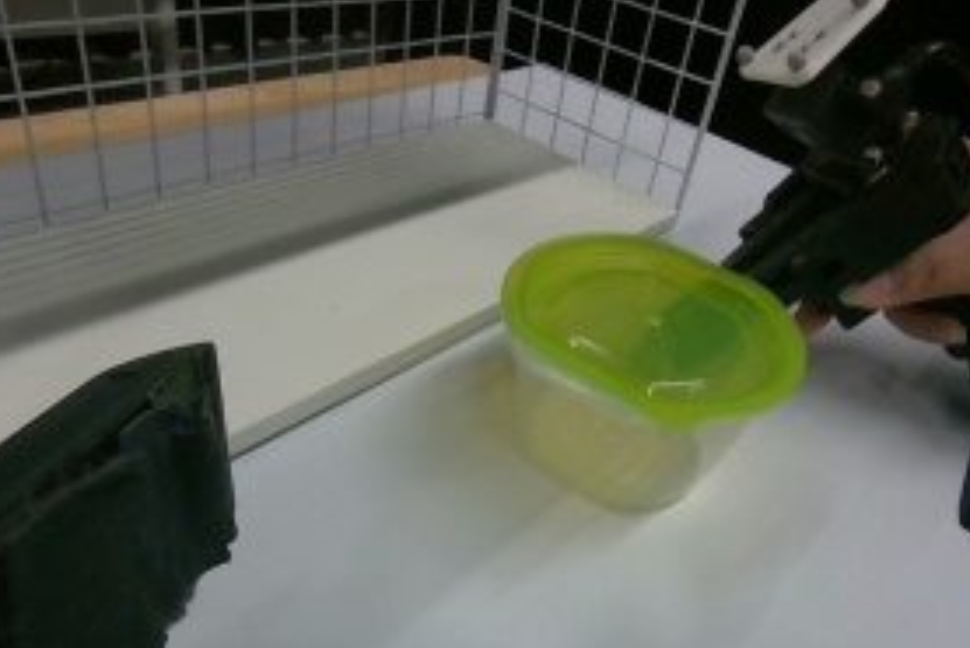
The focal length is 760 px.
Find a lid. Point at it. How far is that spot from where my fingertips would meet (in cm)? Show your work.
Where the fingertips would meet: pixel (594, 394), depth ≈ 11.2 cm
Lid: pixel (653, 324), depth ≈ 28.8 cm
Ahead = object depth − fingertip depth = 28.8 − 11.2 = 17.6 cm
Right of the fingertips ≈ 3.9 cm
Down from the fingertips ≈ -1.6 cm
Distance = √(ahead² + right² + down²) = √(17.6² + 3.9² + (-1.6)²) = 18.1 cm
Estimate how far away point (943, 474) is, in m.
0.314
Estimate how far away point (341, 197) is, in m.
0.384
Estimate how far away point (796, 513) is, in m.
0.281
